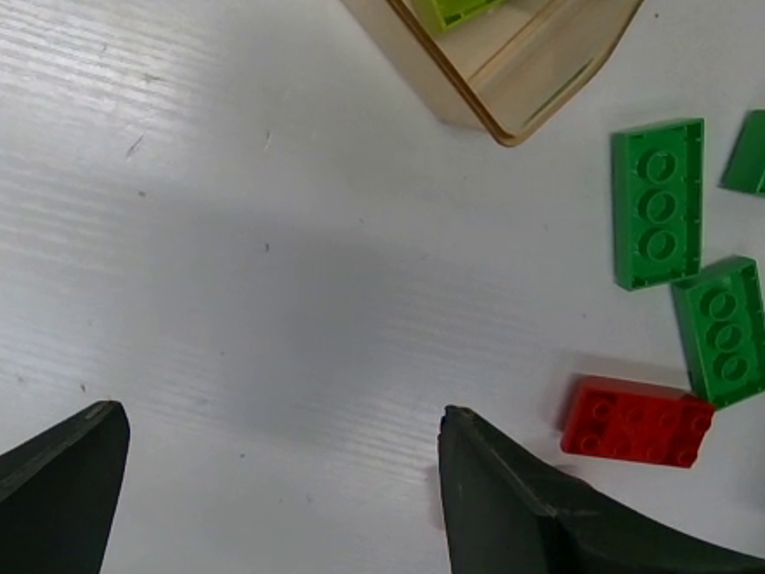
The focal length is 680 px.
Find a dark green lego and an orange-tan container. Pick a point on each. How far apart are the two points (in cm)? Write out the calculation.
Dark green lego: pixel (658, 158), depth ≈ 26.8 cm
Orange-tan container: pixel (500, 71), depth ≈ 25.5 cm
Offset across the image ≈ 7.3 cm
Depth offset = 26.8 - 25.5 = 1.3 cm
Straight-line distance = √(offset across the image² + depth offset²) = √(7.3² + 1.3²) = 7.4 cm
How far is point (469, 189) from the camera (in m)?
0.27
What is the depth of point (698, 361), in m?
0.29
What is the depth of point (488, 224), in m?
0.28
